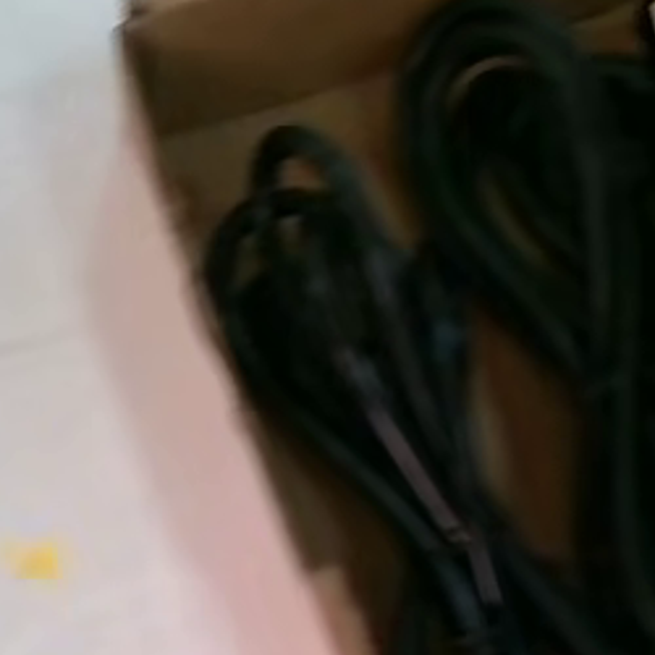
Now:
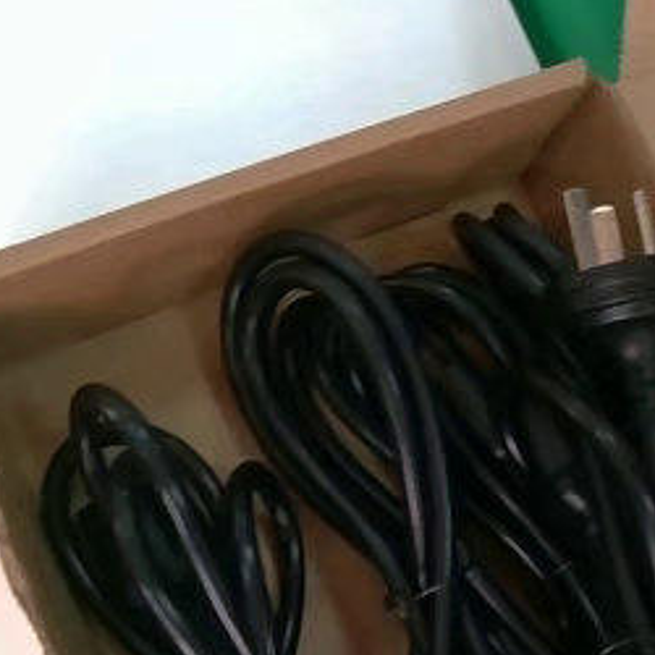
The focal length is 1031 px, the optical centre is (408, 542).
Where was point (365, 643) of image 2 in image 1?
[527, 447]
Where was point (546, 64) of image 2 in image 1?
out of view
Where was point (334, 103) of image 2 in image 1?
out of view
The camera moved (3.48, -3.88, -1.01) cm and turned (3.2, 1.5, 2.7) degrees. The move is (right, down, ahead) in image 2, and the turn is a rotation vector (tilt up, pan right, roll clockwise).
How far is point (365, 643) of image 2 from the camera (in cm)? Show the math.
Same point in image 1: (527, 447)
Lens distortion: small
With the camera's turn undone = (527, 447) rotated by (-3.2, -1.5, -2.7) degrees = (496, 500)
Disparity in y = 500 - 643 = -143 px
Pixels from centre = 500 - 542 = -42 px
Depth = (focal length * move down - pixels from centre * move ahead) / disparity = (1031 * (-3.88) - (-42) * (-1.01)) / (-143) = (-4000.28 - 42.42) / (-143) = -4042.7 / (-143) = 28.3 cm
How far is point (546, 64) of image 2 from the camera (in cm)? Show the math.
Same point in image 1: out of view, so can't triangulate
Depth ~ 33.1 cm
